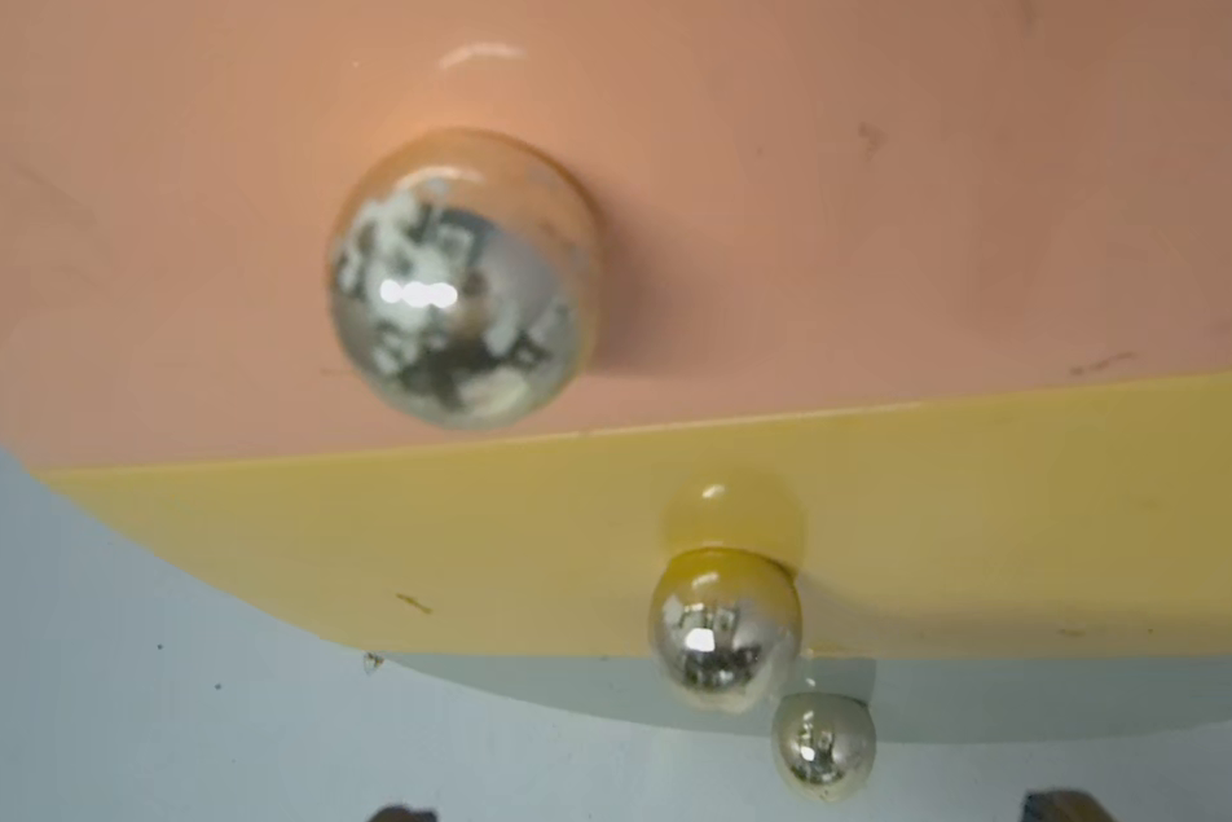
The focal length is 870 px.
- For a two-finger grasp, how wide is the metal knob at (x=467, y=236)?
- About 1.8 centimetres
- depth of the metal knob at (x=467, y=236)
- About 5.7 centimetres
